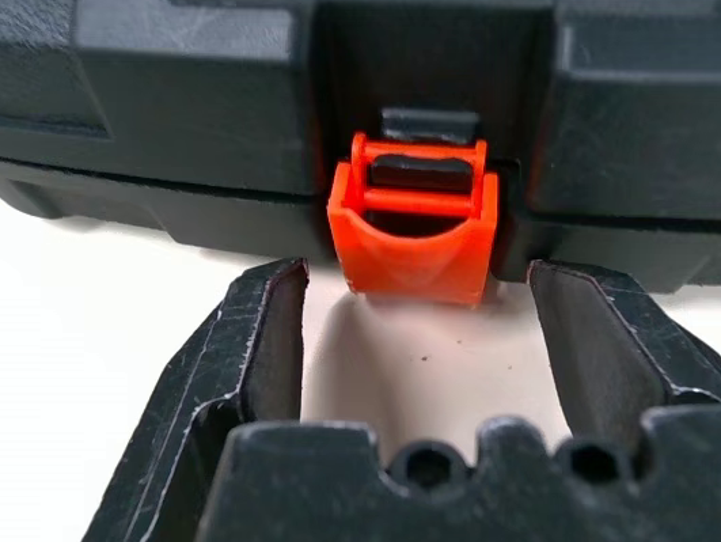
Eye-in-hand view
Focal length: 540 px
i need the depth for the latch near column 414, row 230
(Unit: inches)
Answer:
3.9
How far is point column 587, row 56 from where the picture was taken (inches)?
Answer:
2.7
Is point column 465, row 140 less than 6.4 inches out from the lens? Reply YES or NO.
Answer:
YES
